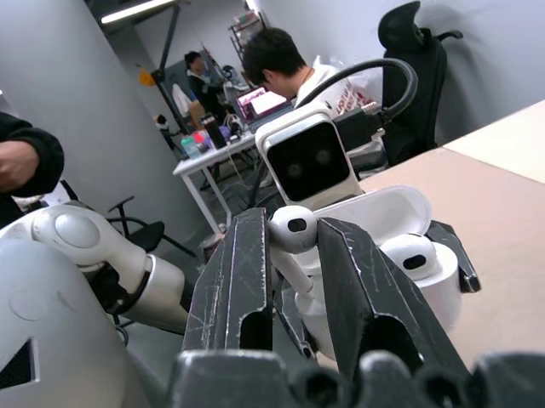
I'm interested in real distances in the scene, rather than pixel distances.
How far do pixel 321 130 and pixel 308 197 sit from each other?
0.039m

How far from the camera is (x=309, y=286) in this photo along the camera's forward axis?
15.1 centimetres

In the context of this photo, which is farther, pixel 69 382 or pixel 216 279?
pixel 69 382

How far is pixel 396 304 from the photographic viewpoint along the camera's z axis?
0.063m

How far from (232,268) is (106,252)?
259 millimetres

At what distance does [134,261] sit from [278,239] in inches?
9.96

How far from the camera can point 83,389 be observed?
7.92 inches

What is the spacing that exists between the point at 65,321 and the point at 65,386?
39 millimetres

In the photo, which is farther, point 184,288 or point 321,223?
point 184,288

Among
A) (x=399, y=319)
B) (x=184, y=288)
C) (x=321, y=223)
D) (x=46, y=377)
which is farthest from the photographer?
(x=184, y=288)

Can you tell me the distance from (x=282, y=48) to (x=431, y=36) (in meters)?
0.503

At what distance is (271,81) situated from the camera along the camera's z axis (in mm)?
1218

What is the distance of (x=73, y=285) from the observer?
238 mm

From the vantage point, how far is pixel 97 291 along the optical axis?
28.5 centimetres

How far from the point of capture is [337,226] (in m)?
0.086

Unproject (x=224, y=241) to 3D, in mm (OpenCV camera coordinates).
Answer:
(-10, 9, 77)

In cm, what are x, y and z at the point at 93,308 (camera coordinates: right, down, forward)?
(-12.8, 7.8, 24.4)

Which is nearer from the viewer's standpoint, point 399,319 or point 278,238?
point 399,319

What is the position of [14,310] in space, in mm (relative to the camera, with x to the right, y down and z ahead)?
(-143, 62, 188)

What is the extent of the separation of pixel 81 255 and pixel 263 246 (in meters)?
0.250

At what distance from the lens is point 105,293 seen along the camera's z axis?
289 millimetres

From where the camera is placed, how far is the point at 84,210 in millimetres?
292

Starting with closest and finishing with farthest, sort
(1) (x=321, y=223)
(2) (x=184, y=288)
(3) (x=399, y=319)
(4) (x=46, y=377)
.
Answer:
(3) (x=399, y=319), (1) (x=321, y=223), (4) (x=46, y=377), (2) (x=184, y=288)
